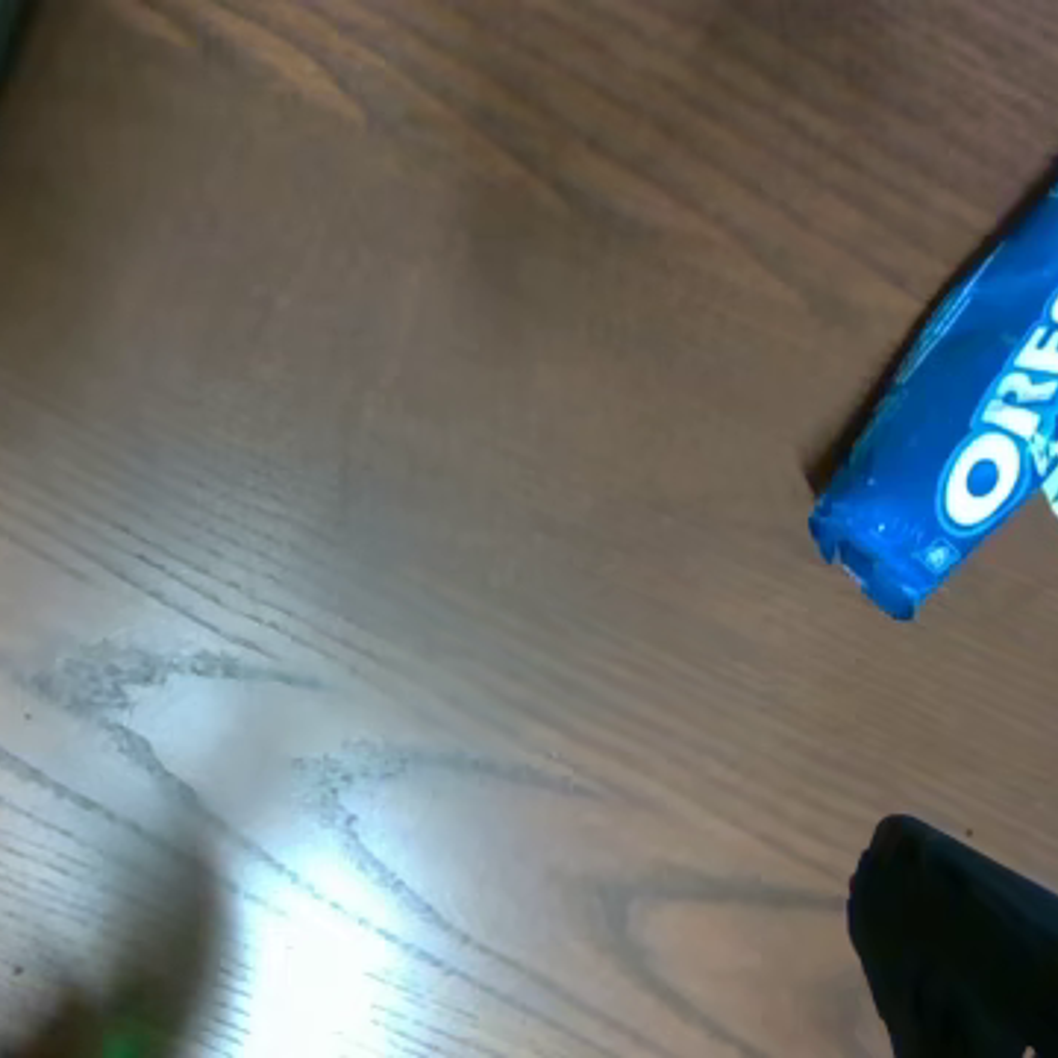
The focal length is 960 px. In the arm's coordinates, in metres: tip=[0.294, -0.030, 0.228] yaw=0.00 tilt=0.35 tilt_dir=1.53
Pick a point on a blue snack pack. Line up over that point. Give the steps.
Blue snack pack: pixel (1041, 327)
Where the gripper would land: (378, 555)
Error right in the picture ≈ 0.203 m
Error up in the picture ≈ 0.077 m
Picture right, in the arm's axes = (cos(yaw), sin(yaw)) = (cos(0.00), sin(0.00)) = (1.000, 0.000)
Picture up, in the arm's axes = (-sin(yaw), cos(yaw)) = (0.000, 1.000)
Move = error right × picture right + error up × picture up = 0.203 × (1.000, 0.000) + 0.077 × (0.000, 1.000) = (0.203, 0.077) m
Target = tip + move = (0.294, -0.030) + (0.203, 0.077) = (0.497, 0.047) m
Length of the move = √(0.203² + 0.077²) = 0.217 m
Already lined up (within 0.02 m)? 0.217 ≥ 0.02, so no
